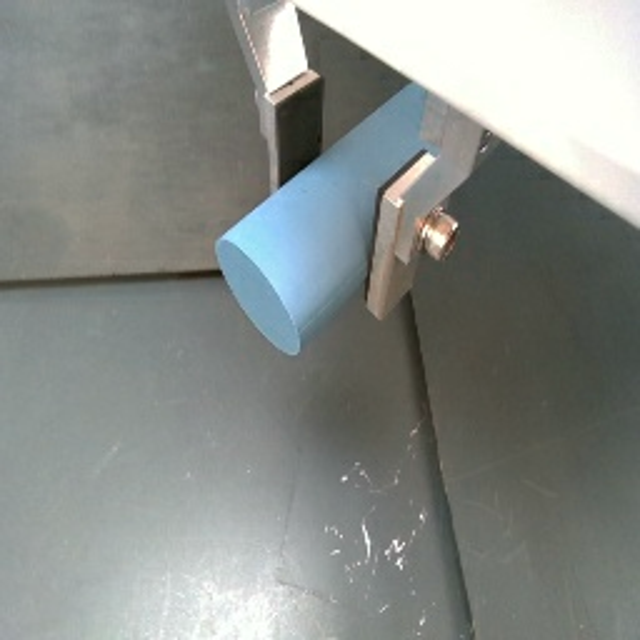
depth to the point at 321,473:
20.5 centimetres
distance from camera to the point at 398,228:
11.6 centimetres
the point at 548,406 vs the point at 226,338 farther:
The point at 226,338
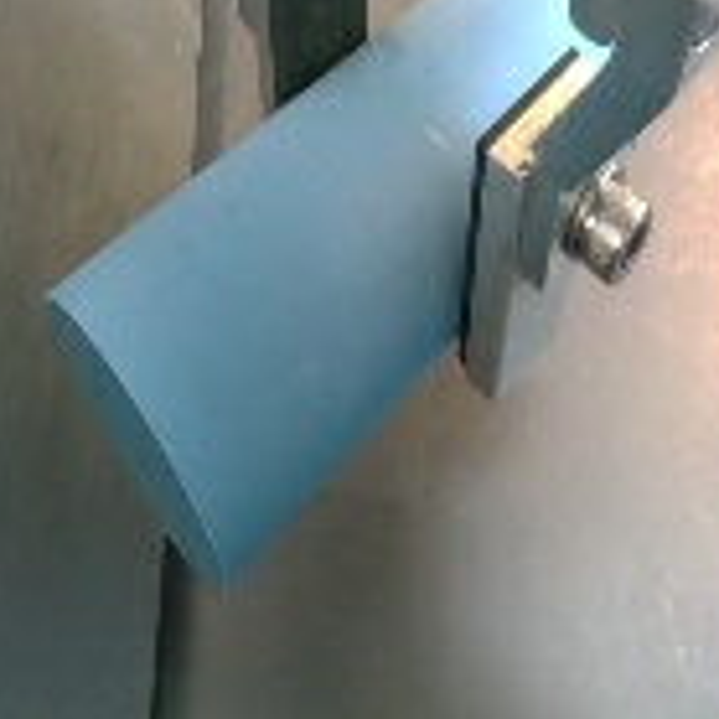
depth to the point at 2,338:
15.8 centimetres
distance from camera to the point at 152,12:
23.0 centimetres
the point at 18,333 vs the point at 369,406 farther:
The point at 18,333
